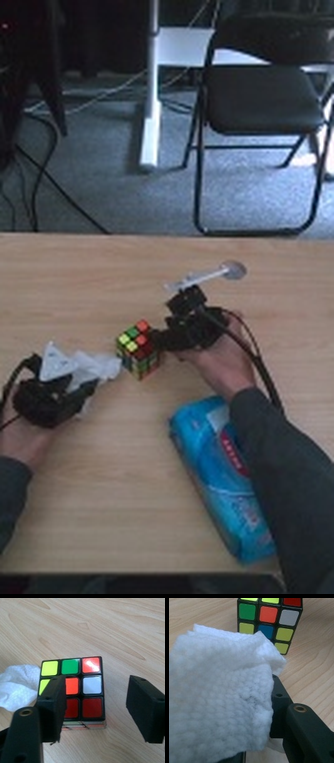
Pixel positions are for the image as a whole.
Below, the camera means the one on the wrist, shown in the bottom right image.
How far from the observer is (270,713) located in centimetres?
7.0

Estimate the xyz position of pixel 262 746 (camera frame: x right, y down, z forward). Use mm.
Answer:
(5, 29, 66)

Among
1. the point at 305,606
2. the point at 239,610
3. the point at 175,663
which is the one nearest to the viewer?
the point at 175,663

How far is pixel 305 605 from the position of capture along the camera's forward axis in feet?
0.756

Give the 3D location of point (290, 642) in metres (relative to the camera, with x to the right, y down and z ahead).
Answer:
(0.039, -0.038, 0.153)

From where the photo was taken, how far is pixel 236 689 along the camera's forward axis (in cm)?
7.0

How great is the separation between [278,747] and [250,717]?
0.176 feet

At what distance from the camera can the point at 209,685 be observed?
2.49 inches

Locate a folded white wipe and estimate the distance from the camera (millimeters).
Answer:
(216, 701), 62 millimeters

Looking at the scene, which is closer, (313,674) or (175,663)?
(175,663)

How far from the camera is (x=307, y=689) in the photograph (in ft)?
0.485

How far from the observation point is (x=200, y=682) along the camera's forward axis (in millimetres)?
61

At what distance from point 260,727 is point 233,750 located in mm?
16

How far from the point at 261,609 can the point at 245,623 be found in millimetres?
21

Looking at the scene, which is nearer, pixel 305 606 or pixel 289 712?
pixel 289 712

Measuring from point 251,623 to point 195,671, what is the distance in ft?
0.301

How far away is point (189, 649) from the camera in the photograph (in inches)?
2.44

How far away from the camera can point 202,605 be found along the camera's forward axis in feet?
0.702
